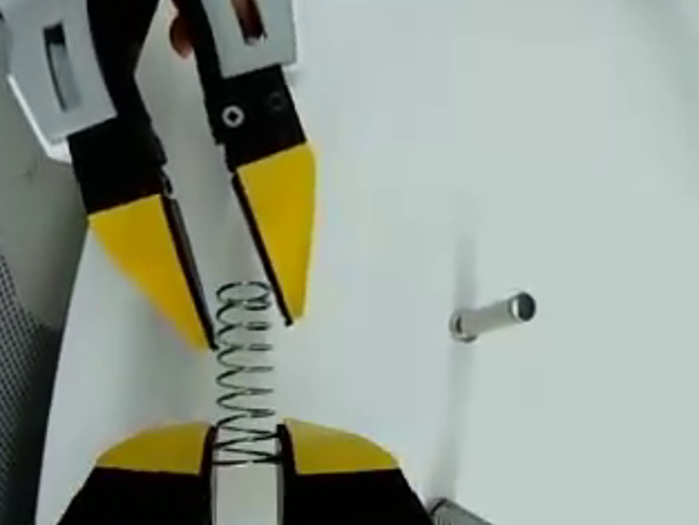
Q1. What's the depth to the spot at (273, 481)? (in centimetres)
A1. 19.6 centimetres

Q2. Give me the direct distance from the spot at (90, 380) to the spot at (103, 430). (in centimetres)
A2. 2.4 centimetres

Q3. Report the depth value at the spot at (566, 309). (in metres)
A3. 0.246 metres

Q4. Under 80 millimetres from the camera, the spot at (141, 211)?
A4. no

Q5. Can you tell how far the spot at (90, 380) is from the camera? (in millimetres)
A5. 191 millimetres

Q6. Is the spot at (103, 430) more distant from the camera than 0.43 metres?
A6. no

